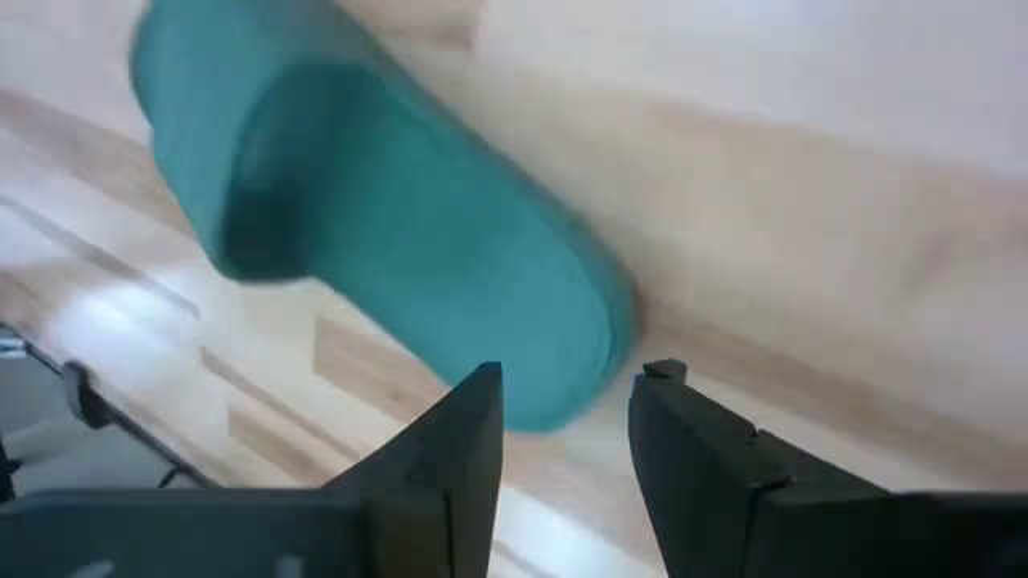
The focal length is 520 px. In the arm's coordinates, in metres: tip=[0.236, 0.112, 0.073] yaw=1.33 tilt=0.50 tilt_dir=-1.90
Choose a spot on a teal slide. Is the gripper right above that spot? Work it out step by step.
Teal slide: pixel (338, 185)
Going straight down, the gripper lands at: (666, 276)
Error right in the image ≈ -0.125 m
Error up in the image ≈ 0.027 m
Image right, in the arm's axes = (cos(yaw), sin(yaw)) = (cos(1.33), sin(1.33)) = (0.238, 0.971)
Image up, in the arm's axes = (-sin(yaw), cos(yaw)) = (-0.971, 0.238)
Move = error right * image right + error up * image up = -0.125 * (0.238, 0.971) + 0.027 * (-0.971, 0.238) = (-0.056, -0.115) m
New position = tip + move = (0.236, 0.112) + (-0.056, -0.115) = (0.180, -0.003) m
Length of the move = sqrt((-0.056)^2 + (-0.115)^2) = 0.128 m
Lined up (within 0.02 m)? 0.128 >= 0.02, so no
